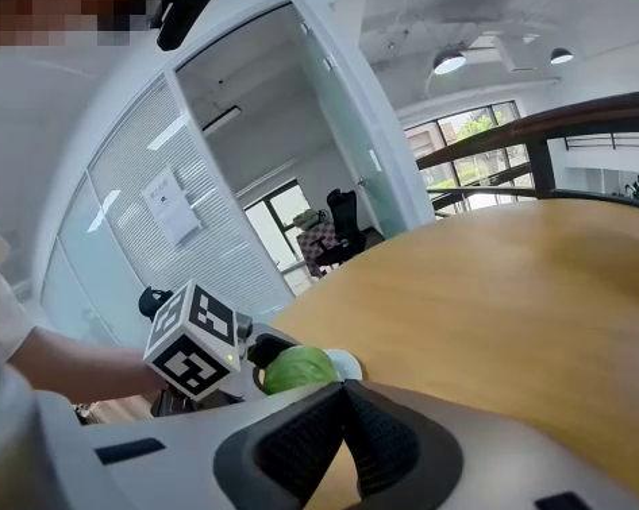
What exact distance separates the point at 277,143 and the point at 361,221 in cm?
224.4

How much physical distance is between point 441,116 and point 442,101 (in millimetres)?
492

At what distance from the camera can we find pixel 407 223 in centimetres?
113.6

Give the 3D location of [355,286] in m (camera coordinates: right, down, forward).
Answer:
(0.090, 0.079, 0.494)

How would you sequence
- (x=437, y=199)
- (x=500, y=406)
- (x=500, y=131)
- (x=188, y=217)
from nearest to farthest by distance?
(x=500, y=406), (x=500, y=131), (x=188, y=217), (x=437, y=199)

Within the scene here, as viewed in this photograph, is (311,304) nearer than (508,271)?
No

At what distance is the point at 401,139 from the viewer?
3.332 feet

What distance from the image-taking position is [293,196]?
4.312 metres

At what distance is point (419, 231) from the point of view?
0.629 meters

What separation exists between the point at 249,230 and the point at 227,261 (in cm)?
26.8

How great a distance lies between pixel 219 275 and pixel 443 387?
4.791 ft

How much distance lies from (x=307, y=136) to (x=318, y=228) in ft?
6.973

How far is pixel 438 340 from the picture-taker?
213 mm

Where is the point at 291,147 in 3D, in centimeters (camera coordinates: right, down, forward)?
(-57.3, -205.7, 374.4)

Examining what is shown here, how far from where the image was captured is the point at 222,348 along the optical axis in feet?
0.489

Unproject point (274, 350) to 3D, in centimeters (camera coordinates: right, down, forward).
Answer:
(-6.4, 12.8, 25.9)

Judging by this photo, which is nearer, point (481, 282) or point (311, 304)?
point (481, 282)

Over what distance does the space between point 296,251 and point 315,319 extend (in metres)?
4.177

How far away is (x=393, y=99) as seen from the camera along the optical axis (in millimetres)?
3254

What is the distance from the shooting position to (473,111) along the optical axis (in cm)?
351.8

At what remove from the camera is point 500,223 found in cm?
38.1

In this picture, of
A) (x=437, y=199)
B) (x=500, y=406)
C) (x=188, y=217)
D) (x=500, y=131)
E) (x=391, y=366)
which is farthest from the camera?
(x=437, y=199)
